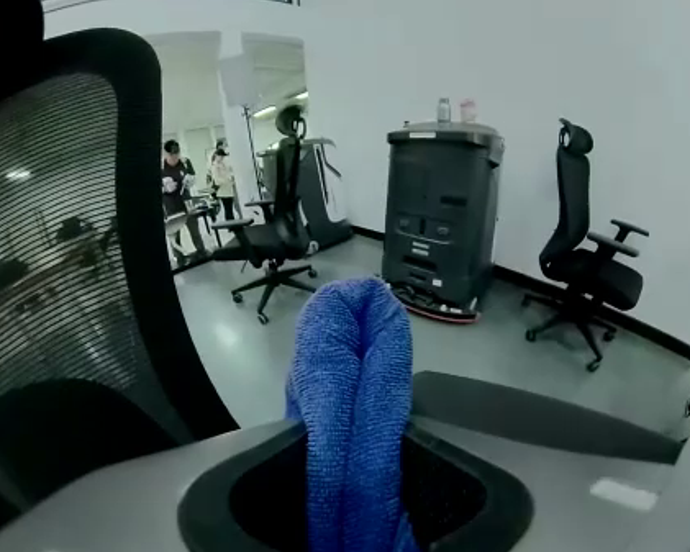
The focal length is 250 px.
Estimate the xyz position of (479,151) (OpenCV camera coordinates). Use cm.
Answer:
(59.8, -57.3, 97.9)

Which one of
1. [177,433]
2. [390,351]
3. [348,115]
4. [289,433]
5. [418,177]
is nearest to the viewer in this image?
[289,433]

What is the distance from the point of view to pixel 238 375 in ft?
3.772

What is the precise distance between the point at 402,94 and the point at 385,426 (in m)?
2.399

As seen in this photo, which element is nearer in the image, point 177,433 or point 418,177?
point 177,433

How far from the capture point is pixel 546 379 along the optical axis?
92.9 centimetres

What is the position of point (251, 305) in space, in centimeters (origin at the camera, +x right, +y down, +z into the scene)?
(-67.5, 20.6, 170.9)

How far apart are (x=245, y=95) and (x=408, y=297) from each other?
1.998 metres

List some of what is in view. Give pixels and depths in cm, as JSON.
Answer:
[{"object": "blue cloth", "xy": [358, 444], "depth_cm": 8.1}]

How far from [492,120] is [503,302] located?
127.1 cm

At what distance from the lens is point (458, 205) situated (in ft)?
3.667

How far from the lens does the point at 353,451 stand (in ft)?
0.266

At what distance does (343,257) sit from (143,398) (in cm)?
216.2

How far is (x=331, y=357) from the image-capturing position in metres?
0.097

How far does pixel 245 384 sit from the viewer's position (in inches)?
43.31

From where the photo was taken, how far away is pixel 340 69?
2.137 metres

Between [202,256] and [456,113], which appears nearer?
[456,113]

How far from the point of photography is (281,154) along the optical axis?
1.162 m
